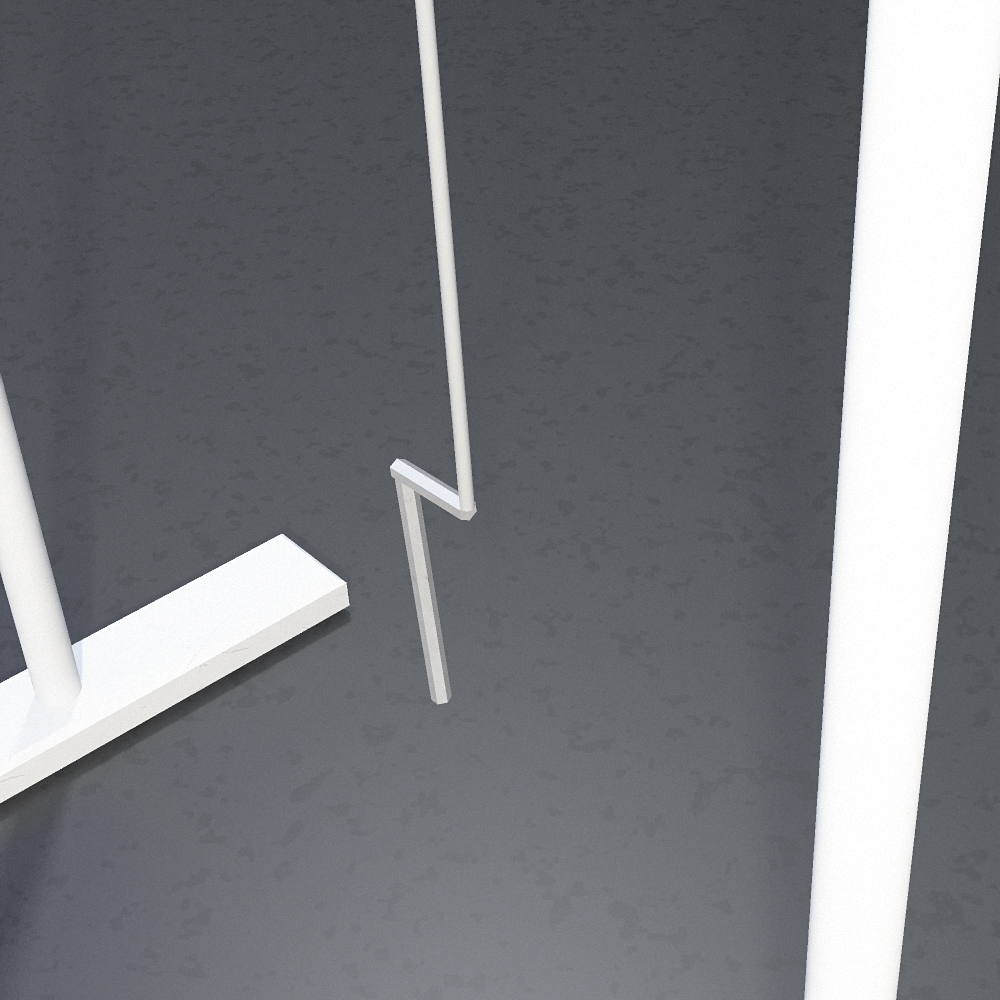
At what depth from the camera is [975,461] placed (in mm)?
549

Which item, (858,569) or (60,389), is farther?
(60,389)

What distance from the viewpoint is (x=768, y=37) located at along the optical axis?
2.621 feet

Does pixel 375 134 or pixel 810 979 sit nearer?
pixel 810 979

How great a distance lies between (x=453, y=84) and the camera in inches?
30.67

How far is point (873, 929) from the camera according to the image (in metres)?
0.227

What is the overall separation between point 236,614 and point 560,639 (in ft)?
0.283

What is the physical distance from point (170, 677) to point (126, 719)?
0.050ft

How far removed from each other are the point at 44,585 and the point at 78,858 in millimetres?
66

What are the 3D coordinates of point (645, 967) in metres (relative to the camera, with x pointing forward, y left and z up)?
(0.408, -0.032, -0.103)

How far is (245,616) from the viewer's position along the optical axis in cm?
49.3

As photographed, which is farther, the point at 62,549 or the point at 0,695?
the point at 62,549

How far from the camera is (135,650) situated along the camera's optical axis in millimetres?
484

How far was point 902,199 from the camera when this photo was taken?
0.167 m

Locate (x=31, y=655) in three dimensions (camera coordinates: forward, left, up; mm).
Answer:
(459, 116, -38)

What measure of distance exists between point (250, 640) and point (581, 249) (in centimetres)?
23.4

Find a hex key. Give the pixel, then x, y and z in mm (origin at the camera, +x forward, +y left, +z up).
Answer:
(420, 563), at (284, 12, -10)

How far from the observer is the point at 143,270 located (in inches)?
26.31
